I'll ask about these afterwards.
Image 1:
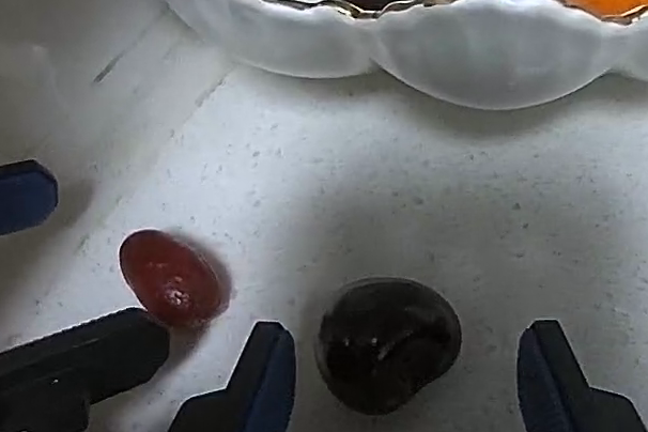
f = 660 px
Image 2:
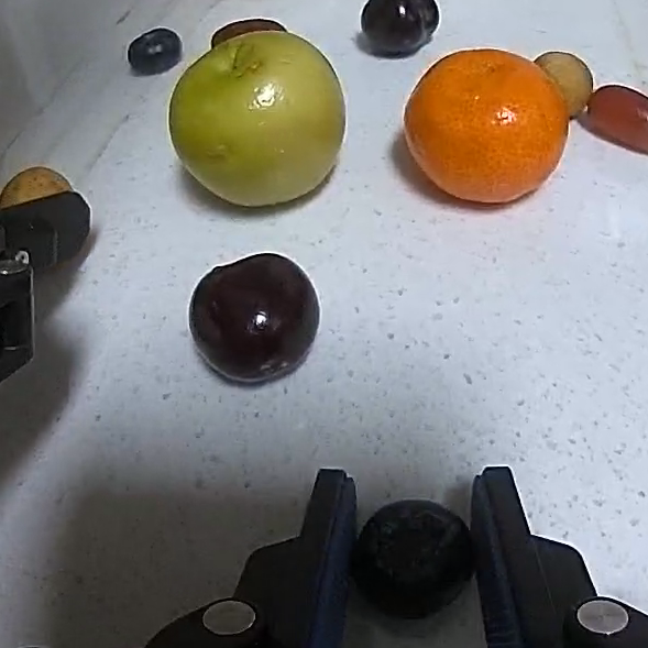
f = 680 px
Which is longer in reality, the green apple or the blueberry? the green apple
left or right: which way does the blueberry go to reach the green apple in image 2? left
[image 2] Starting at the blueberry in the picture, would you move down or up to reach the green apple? down
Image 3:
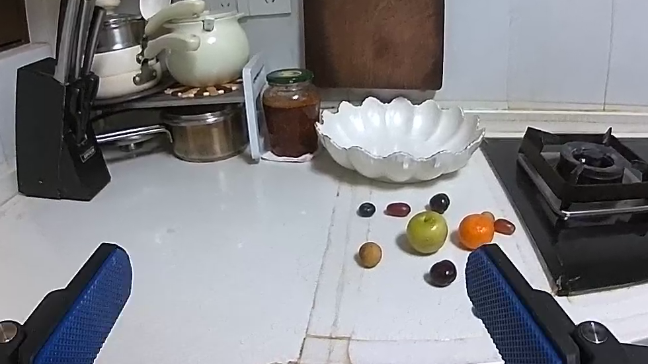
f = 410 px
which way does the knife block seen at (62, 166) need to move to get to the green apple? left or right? right
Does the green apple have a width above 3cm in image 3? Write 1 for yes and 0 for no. 1
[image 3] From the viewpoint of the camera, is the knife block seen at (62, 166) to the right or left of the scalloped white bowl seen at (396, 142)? left
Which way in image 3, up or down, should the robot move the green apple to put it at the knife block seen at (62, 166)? up
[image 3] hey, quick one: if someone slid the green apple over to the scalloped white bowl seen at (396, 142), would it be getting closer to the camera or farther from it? farther
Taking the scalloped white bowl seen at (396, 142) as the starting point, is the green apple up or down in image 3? down
